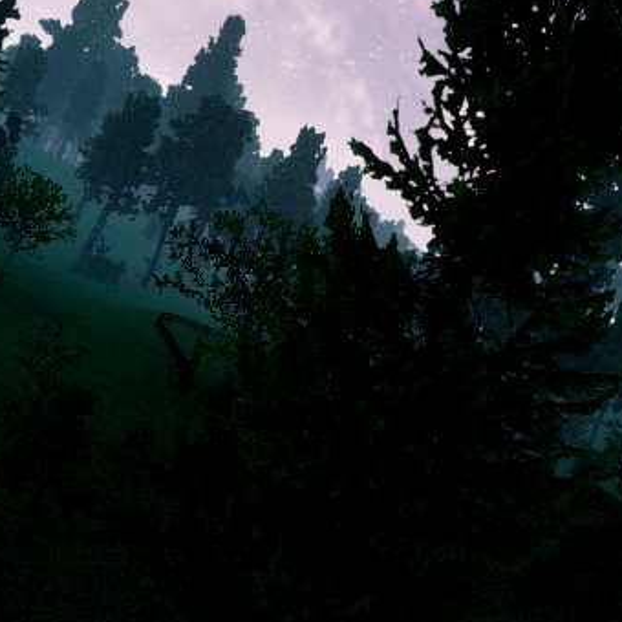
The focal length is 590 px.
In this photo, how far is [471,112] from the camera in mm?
12147

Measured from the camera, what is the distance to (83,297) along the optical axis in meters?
77.6

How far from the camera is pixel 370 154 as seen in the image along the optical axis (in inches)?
425

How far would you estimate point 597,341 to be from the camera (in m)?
9.17

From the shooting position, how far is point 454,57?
40.2ft

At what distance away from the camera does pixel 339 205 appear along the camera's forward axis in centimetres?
1081

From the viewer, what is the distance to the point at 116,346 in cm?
5601
